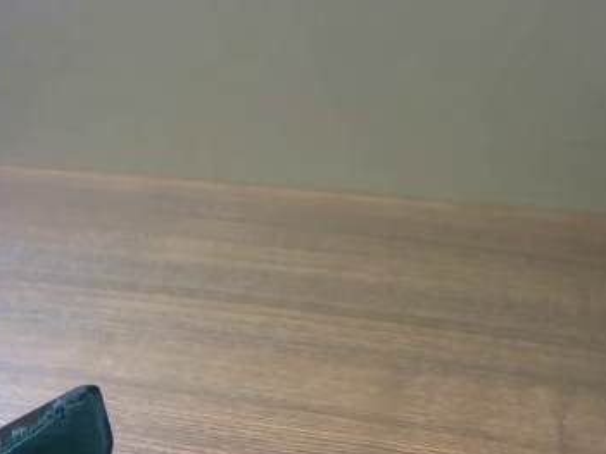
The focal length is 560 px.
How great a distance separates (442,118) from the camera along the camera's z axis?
1.871 ft

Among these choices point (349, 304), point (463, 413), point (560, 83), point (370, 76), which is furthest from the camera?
point (370, 76)

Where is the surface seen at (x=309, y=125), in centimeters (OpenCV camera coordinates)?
(1.0, -11.2, 61.7)

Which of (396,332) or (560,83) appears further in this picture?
(560,83)

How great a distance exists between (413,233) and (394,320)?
0.143m

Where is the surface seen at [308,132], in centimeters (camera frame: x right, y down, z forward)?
(0.8, -10.5, 62.1)

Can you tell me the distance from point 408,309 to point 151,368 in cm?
19.0

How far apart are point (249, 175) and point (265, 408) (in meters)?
0.358

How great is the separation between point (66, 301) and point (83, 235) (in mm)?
114

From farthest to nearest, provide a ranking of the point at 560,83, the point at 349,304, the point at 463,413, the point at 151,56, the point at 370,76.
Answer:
the point at 151,56, the point at 370,76, the point at 560,83, the point at 349,304, the point at 463,413

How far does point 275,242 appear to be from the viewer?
0.547m

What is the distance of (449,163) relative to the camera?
593 mm

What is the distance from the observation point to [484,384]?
36.0cm

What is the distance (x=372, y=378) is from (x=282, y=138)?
0.336 m

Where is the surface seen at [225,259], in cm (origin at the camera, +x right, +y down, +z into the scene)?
(-6.7, 2.9, 52.1)

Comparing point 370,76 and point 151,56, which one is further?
point 151,56

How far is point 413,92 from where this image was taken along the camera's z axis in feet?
1.855

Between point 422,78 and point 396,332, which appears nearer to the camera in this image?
point 396,332

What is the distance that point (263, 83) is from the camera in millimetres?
607

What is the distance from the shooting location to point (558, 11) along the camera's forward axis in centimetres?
48.7

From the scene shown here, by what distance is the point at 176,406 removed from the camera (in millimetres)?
363

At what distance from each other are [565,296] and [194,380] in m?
0.296

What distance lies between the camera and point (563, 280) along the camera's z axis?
0.462m
